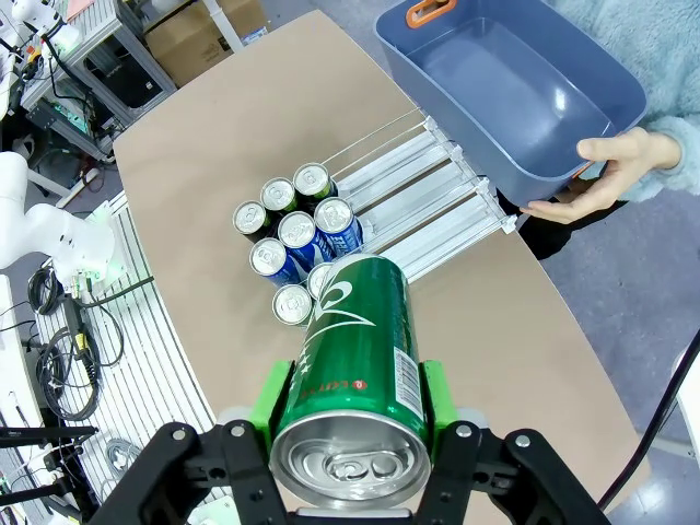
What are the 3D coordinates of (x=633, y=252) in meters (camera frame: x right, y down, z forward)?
(1.239, -0.092, 1.395)

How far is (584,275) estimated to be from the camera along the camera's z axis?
1.421 metres

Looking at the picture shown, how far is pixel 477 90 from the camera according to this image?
0.450 metres

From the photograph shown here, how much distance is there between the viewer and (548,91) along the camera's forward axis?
1.376 ft

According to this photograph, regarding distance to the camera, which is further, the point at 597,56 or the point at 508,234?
the point at 508,234

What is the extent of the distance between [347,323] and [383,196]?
54.0 centimetres

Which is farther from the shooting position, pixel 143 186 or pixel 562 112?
pixel 143 186

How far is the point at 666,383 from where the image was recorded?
125.0 centimetres

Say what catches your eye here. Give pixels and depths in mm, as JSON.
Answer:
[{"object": "green can", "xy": [356, 373], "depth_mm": 109}]

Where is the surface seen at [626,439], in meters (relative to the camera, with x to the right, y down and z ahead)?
(0.465, 0.278, 0.501)

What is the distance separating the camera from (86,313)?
0.860 m

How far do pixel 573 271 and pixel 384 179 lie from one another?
1166 mm

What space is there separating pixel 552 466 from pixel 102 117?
2275mm

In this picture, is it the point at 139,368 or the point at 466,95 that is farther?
the point at 139,368

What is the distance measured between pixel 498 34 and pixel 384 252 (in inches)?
14.90

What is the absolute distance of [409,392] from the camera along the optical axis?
0.111 m

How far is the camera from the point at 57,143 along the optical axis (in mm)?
1806

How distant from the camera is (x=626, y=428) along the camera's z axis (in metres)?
0.506
